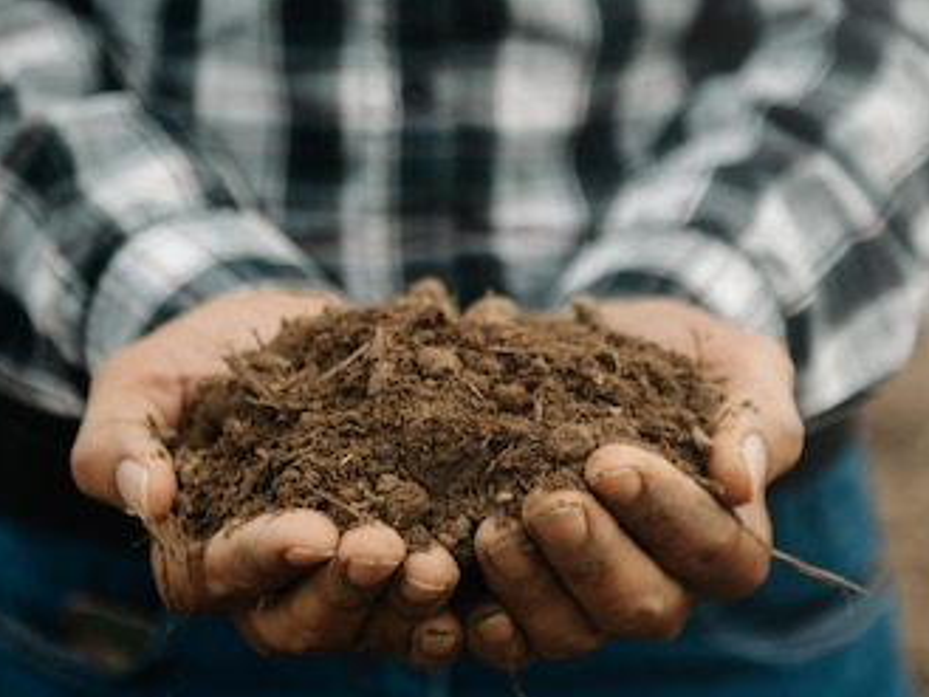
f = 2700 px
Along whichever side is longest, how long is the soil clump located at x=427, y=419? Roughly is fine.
It measures roughly 19 cm.
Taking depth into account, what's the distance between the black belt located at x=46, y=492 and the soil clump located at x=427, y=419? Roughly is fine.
It comes to 17 cm.
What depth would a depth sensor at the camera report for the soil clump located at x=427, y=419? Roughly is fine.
The camera is 94 cm from the soil clump located at x=427, y=419.
